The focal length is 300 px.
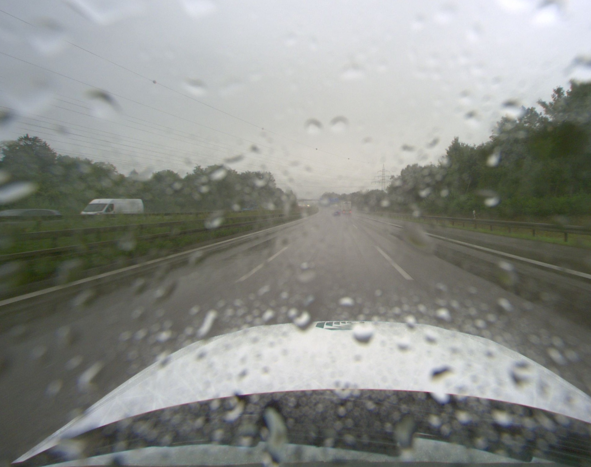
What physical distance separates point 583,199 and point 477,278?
15.9 meters

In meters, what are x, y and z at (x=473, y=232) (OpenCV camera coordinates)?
(12.27, -0.04, 18.86)

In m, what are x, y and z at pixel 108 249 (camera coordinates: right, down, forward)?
(-5.45, 0.39, 9.82)

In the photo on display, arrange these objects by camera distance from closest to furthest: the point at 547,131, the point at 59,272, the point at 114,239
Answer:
1. the point at 59,272
2. the point at 114,239
3. the point at 547,131

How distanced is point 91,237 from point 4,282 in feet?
9.08

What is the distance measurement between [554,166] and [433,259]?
65.5 ft

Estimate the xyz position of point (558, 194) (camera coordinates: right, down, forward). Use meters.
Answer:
(19.12, -2.76, 18.91)

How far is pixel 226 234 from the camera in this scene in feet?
62.2

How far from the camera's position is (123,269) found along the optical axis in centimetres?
885

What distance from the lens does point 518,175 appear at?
78.8 ft

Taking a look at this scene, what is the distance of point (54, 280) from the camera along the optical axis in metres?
7.84

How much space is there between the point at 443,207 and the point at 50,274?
38.4 meters

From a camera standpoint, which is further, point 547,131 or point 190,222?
point 547,131

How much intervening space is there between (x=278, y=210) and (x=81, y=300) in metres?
38.7

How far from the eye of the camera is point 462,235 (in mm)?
19196

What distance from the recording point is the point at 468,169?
35483mm

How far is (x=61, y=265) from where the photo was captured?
831 centimetres

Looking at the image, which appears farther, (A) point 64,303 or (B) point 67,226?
(B) point 67,226

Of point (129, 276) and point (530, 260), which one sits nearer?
point (530, 260)

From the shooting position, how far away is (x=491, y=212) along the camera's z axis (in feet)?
82.7

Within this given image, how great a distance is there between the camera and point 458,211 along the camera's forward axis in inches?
1284

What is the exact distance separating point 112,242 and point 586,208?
22.6 metres

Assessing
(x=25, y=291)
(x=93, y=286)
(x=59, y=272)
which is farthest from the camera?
(x=93, y=286)
